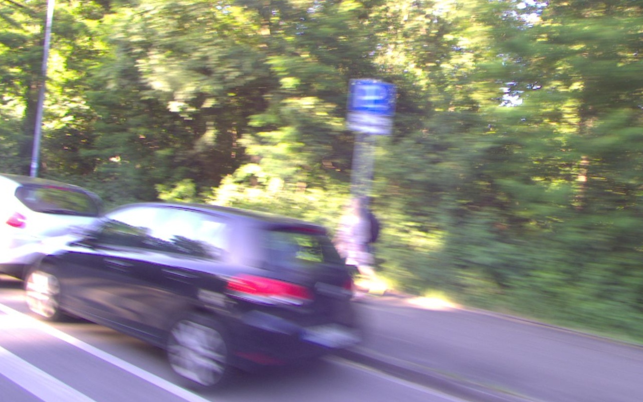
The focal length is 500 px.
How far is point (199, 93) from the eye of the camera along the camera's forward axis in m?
14.0

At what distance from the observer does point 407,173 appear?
10978mm

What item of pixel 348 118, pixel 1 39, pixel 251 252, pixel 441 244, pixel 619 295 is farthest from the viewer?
pixel 1 39

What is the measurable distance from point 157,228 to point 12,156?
71.7ft

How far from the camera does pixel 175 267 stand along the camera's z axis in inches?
176

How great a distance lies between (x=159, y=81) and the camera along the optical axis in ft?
44.7

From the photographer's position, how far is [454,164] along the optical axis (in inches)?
428

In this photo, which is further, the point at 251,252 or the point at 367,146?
the point at 367,146

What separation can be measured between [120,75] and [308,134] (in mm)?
6158

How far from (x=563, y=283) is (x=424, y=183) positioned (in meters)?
4.04

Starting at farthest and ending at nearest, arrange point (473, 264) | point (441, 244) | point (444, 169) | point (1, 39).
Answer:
point (1, 39)
point (444, 169)
point (441, 244)
point (473, 264)

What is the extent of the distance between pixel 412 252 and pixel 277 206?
395 cm

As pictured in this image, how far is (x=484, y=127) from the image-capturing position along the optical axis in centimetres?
1162

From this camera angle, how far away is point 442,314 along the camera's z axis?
7.72 metres

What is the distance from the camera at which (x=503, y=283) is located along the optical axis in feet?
29.4

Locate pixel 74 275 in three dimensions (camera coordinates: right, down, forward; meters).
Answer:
(-2.46, 0.74, 5.35)

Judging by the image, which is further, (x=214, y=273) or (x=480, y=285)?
(x=480, y=285)

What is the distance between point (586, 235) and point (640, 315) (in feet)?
5.73

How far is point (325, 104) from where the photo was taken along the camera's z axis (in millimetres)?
12680

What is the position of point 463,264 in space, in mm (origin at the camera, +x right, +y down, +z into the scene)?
(2821, 1199, 9481)

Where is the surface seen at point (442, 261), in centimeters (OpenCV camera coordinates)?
(246, 118, 979)

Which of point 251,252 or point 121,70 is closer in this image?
point 251,252

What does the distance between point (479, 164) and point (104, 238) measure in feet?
25.0
